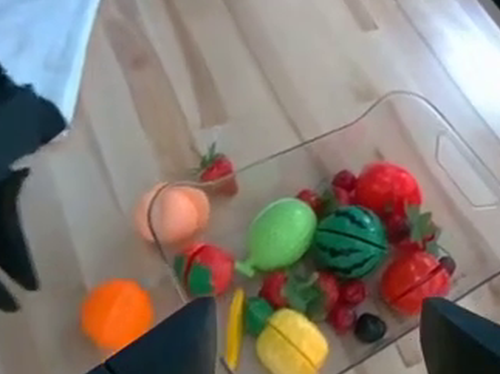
Prompt: Looking at the gripper camera image, is the striped green melon at (350, 248) narrower than 10cm? Answer yes or no.
Response: Yes

Prompt: The striped green melon at (350, 248) is where the strawberry at (215, 170) has to end up. Which way does it move, left or right?
Response: Right

Prompt: Relative to the lime green fruit at (284, 224), how far left/right, up/down and forward/back is the striped green melon at (350, 248), using the camera's directions?
Response: Right: 5.3cm, down: 1.9cm, back: 1.0cm

Prompt: Toward the striped green melon at (350, 248), does the strawberry at (215, 170) need to move up or down in the image?
Response: Down

Prompt: Would you say the lime green fruit at (284, 224) is narrower than 10cm? Answer yes or no.
Response: Yes

